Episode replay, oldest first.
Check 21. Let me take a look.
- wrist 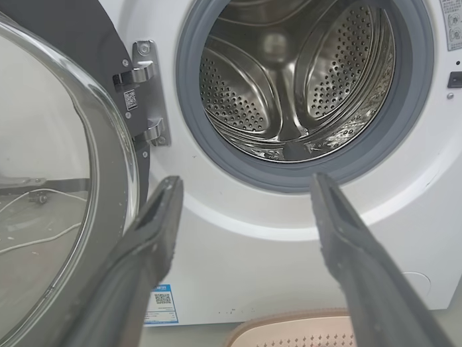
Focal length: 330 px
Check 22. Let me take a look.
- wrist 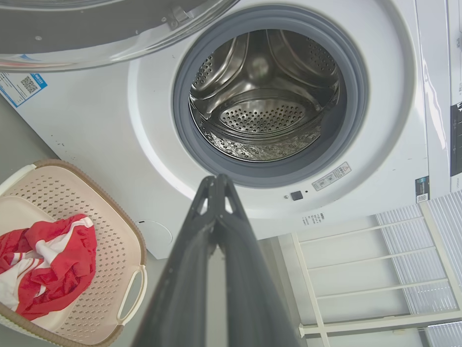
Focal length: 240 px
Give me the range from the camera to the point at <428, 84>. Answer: 390 millimetres.
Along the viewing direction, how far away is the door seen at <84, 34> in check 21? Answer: 311 millimetres.
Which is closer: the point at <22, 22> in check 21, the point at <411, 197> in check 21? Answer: The point at <22, 22> in check 21.
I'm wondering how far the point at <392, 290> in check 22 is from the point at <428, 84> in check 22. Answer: 1784 millimetres.
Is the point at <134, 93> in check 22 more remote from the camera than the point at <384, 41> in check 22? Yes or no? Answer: Yes.
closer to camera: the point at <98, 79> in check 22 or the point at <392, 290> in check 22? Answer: The point at <98, 79> in check 22.
